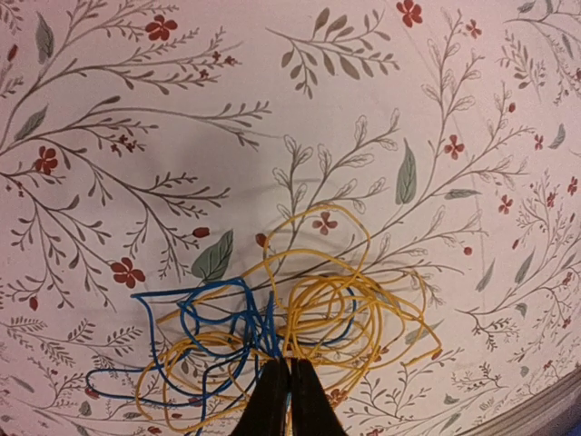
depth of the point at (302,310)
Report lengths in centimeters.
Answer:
16.7
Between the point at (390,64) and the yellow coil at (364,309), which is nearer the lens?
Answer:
point at (390,64)
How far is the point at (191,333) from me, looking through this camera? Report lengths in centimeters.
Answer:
16.4
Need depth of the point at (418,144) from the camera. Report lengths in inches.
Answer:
6.0
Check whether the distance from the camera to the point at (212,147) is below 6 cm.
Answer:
No.
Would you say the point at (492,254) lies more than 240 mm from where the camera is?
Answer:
No.
